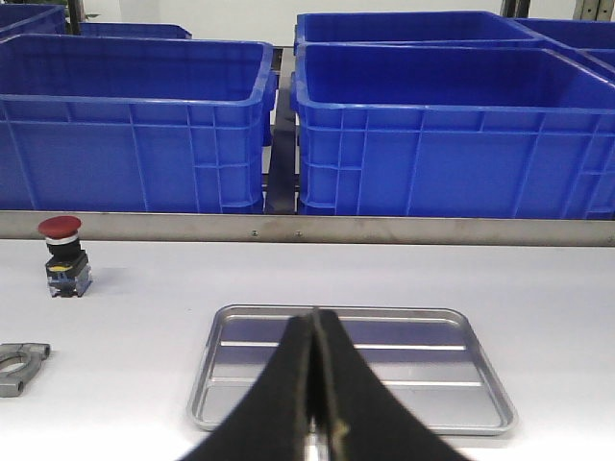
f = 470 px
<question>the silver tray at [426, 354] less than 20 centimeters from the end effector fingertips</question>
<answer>no</answer>
